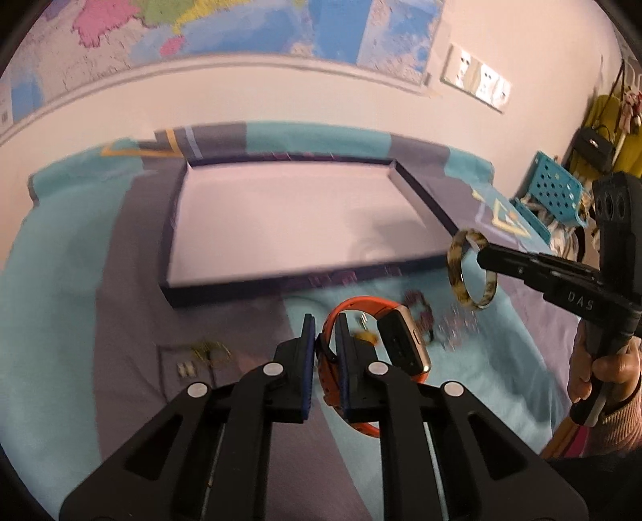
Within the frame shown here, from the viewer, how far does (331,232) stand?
0.251 metres

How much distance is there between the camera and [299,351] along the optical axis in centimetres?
8.8

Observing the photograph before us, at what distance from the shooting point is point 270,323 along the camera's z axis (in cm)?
17.5

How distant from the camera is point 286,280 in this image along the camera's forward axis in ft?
0.593

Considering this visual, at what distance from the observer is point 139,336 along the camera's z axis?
139mm

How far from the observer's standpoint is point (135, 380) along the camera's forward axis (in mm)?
118

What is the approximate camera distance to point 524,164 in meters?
0.598

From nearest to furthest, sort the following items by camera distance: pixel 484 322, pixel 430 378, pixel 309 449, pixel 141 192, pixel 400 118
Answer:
pixel 309 449
pixel 430 378
pixel 484 322
pixel 141 192
pixel 400 118

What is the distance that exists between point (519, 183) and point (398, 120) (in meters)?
0.646

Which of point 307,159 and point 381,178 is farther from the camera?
point 381,178

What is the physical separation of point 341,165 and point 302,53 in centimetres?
18.8

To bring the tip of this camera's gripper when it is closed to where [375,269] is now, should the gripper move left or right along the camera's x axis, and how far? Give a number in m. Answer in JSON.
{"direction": "right", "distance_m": 0.045}

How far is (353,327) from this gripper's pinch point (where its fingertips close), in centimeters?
6.4

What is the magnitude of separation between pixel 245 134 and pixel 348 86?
0.593 ft

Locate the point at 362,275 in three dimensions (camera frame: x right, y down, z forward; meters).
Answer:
(0.034, 0.014, 0.208)

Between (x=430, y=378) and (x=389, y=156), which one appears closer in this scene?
(x=430, y=378)

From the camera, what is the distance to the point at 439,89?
359 mm

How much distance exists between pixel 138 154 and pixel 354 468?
0.446 metres

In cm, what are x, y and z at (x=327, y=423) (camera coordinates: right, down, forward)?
(0.3, 10.7, 13.4)

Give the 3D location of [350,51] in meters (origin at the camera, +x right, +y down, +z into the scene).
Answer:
(0.041, -0.319, 0.278)

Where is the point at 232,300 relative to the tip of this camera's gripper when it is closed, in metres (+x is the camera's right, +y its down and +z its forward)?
(-0.069, -0.002, 0.049)

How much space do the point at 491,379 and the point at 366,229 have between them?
204 millimetres

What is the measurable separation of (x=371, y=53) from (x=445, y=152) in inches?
10.89

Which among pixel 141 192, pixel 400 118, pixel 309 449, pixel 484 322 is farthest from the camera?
pixel 400 118

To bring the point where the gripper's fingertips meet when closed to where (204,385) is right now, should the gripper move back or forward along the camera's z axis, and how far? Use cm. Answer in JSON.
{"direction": "back", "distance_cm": 6.6}

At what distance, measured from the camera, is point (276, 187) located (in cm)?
28.5

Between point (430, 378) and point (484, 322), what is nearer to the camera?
point (430, 378)
